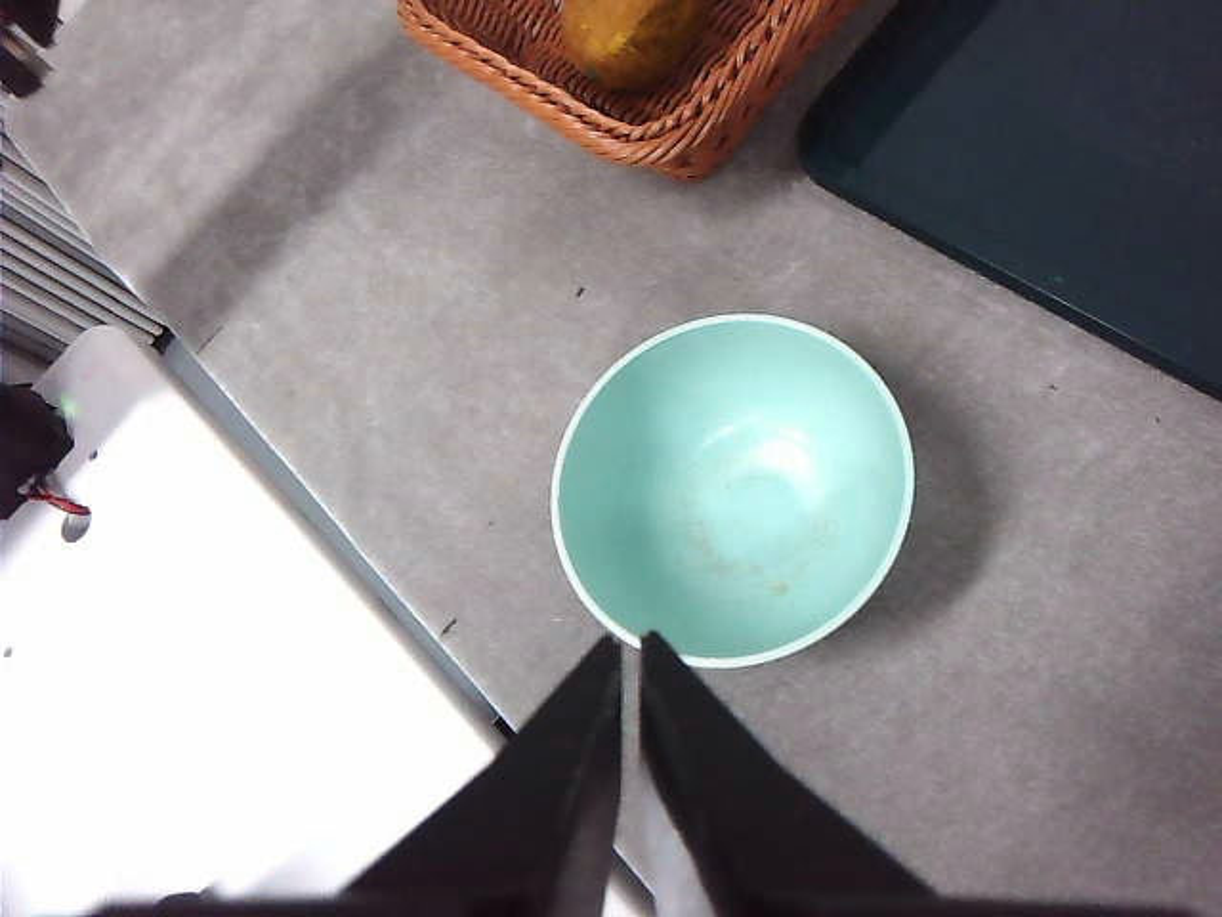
The bowl at column 736, row 490 narrower than 170mm? (yes/no)
=> yes
For the tray at column 1049, row 153, the stationary target, which direction must the bowl at column 736, row 490 be moved horizontally in the image?
=> right
Is the tray at column 1049, row 153 down or up from the bowl at column 736, row 490, going by the image?
=> up
